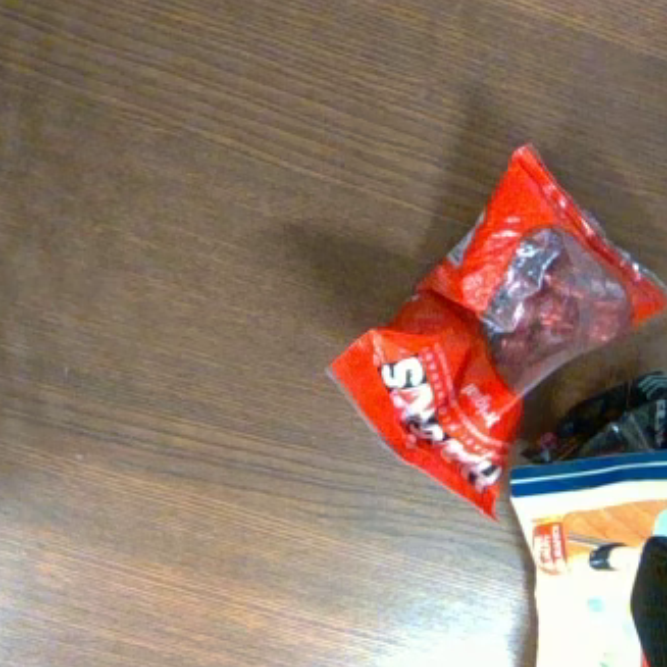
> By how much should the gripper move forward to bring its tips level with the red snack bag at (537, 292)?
approx. 21.7 centimetres
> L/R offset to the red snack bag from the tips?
10.4 centimetres to the right
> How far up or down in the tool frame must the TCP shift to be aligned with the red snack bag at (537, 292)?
4.2 centimetres down
